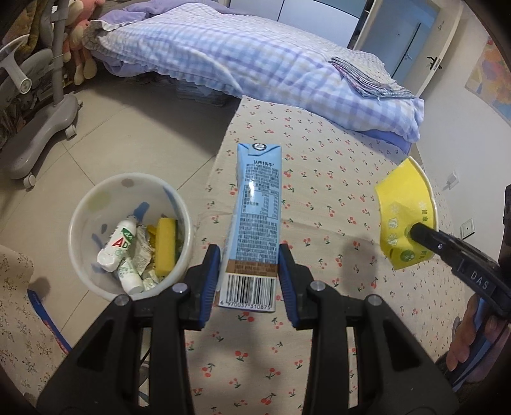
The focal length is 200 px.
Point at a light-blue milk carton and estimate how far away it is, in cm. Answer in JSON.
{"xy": [255, 220], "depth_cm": 11.6}
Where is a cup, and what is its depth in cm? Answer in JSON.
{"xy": [403, 213], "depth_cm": 15.4}
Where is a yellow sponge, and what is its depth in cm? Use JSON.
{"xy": [166, 246], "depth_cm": 27.5}
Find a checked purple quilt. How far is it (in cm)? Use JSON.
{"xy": [255, 57], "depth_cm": 45.9}
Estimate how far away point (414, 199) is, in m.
0.151
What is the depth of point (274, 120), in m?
0.384
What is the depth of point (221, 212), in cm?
25.5
